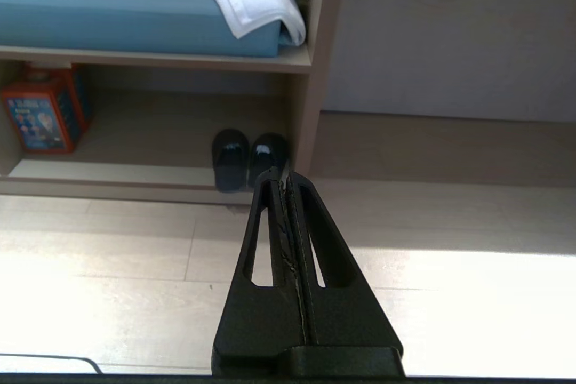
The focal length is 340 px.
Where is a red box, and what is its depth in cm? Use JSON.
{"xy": [38, 104], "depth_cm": 90.7}
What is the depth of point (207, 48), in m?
0.714
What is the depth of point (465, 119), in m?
1.365
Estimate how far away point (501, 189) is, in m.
1.098
